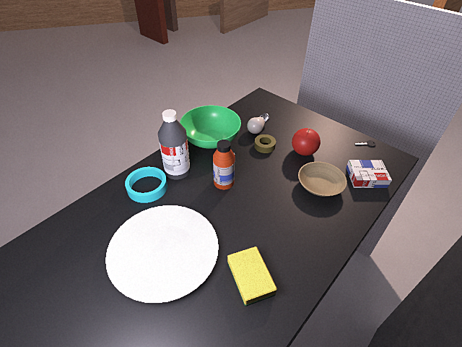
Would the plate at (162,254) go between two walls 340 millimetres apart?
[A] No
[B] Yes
B

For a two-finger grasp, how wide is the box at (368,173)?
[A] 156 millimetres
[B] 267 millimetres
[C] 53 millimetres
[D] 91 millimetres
D

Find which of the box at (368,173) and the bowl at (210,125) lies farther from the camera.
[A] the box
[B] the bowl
B

